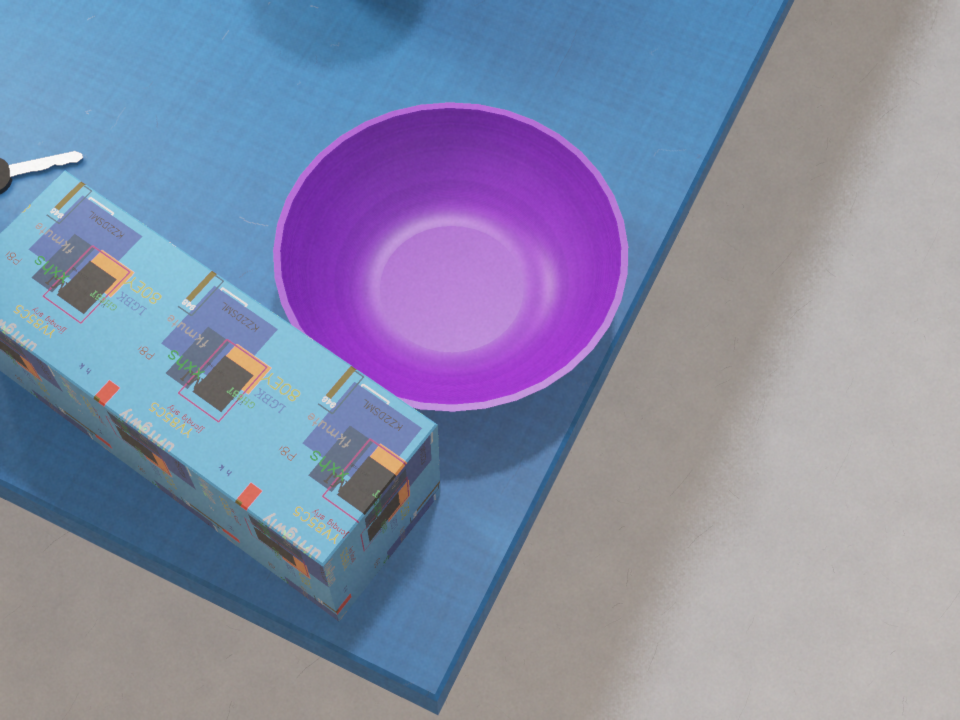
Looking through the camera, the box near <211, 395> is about 0.548 m away.
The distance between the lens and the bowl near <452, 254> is 0.659 m.
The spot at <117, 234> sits 0.579 m from the camera.
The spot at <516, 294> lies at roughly 0.650 m from the camera.
